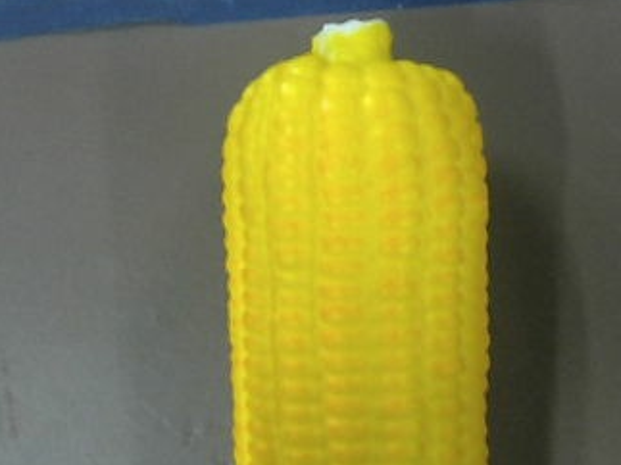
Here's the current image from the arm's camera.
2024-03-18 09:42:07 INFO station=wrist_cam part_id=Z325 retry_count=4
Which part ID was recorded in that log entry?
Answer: The recorded part ID is Z325.
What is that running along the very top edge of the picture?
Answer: It's a blue strip or band, though it isn't clear what it belongs to.
In this picture, how far from the camera is the cob at <354, 387> (metres)?
Answer: 0.150 meters.
Give me the direct distance from the cob at <354, 387> to point <129, 385>. Report lengths in metres.
Answer: 0.070 meters.
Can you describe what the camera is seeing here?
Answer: A bright yellow ear of corn, probably a fake one, stands out against a plain grey-brown surface. Its stubby end with a whitish tip points up, and its lower part runs out of the frame. A strip of blue crosses the top of the view.
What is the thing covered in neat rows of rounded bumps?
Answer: It's an ear of corn, and it looks like a toy or imitation one.
At what distance from the camera does point <129, 385> appear (metres)?
Answer: 0.202 meters.
